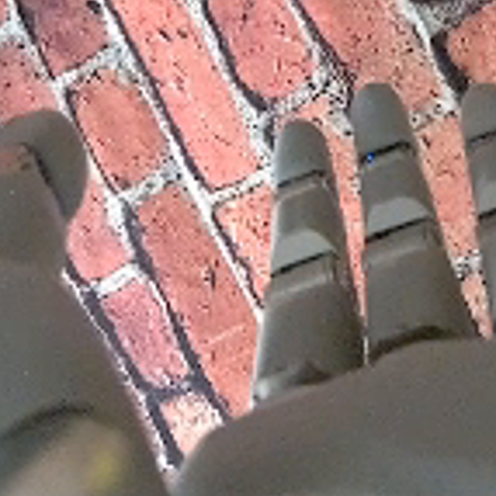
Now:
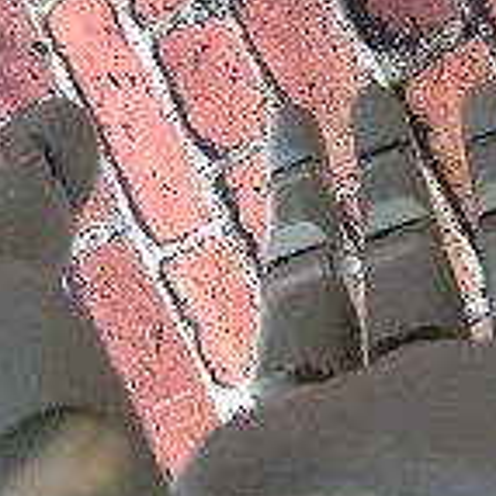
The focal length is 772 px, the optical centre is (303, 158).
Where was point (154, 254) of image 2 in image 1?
[207, 200]
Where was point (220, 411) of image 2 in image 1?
hidden
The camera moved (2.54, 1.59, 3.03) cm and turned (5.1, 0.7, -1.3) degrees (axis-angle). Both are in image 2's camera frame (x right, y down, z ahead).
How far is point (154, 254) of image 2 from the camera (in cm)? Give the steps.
Match in image 1: (207, 200)
Lens distortion: small, but non-square pixels can throw off triangulation
Depth ≈ 54.5 cm
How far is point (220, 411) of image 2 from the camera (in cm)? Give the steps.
Match in image 1: hidden, so can't triangulate
Depth ≈ 53.9 cm
